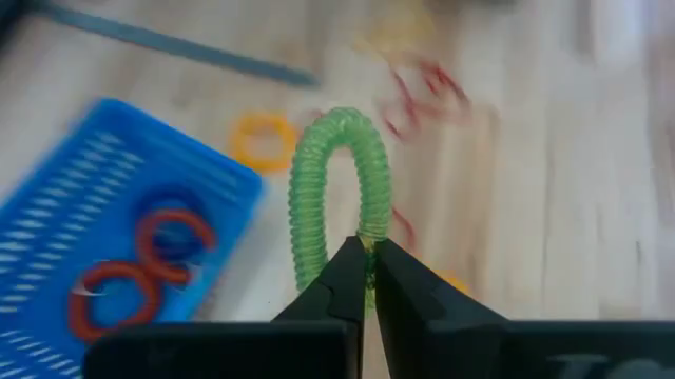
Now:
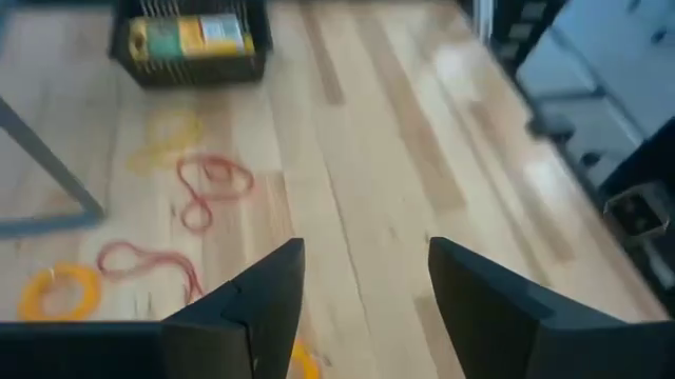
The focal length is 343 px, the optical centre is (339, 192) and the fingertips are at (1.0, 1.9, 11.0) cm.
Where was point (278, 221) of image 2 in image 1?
[481, 161]
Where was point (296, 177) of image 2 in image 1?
[513, 123]
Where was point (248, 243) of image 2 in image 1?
[444, 171]
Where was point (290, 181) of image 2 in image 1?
[504, 124]
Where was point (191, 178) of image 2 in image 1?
[407, 77]
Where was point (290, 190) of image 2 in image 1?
[502, 134]
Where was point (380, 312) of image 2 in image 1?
[558, 299]
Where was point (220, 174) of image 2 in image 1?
[437, 85]
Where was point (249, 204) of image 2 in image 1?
[456, 131]
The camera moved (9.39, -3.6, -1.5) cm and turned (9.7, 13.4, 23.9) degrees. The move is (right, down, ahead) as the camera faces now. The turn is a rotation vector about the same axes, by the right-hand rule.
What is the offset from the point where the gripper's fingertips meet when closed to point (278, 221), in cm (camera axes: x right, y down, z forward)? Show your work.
Match in image 1: (481, 161)
Lens distortion: small
With the camera's turn undone = (481, 161) rotated by (-9.7, -13.4, -23.9) degrees = (384, 183)
Parallax in x = 384 − 278 = 106 px
Pixels from centre = 384 − 339 = 45 px
Depth = (focal length × move right − pixels from centre × move ahead) ÷ parallax = (343 × 9.39 − 45 × (-1.5)) ÷ 106 = (3220.77 − (-67.5)) ÷ 106 = 3288.27 ÷ 106 = 31.0 cm
Right of the camera = (x − centre x) × depth ÷ focal length = (278 − 339) × 31.0 ÷ 343 = -5.5 cm
Down from the camera = (y − centre y) × depth ÷ focal length = (221 − 192) × 31.0 ÷ 343 = 2.6 cm
Offset = (right, down, depth) − fingertips = (-5.5, 2.6, 31.0) − (1.0, 1.9, 11.0) = (-6.5, 0.7, 20.0) cm
Between the fingers? no
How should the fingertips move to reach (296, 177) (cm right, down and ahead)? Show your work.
Match in image 1: (513, 123)
Lens distortion: small
With the camera's turn undone = (513, 123) rotated by (-9.7, -13.4, -23.9) degrees = (393, 141)
Parallax in x = 393 − 296 = 97 px
Pixels from centre = 393 − 339 = 54 px
Depth = (focal length × move right − pixels from centre × move ahead) ÷ parallax = (343 × 9.39 − 54 × (-1.5)) ÷ 97 = (3220.77 − (-81)) ÷ 97 = 3301.77 ÷ 97 = 34.0 cm
Right of the camera = (x − centre x) × depth ÷ focal length = (296 − 339) × 34.0 ÷ 343 = -4.3 cm
Down from the camera = (y − centre y) × depth ÷ focal length = (177 − 192) × 34.0 ÷ 343 = -1.5 cm
Offset = (right, down, depth) − fingertips = (-4.3, -1.5, 34.0) − (1.0, 1.9, 11.0) = (-5.3, -3.4, 23.0) cm
Between the fingers? no
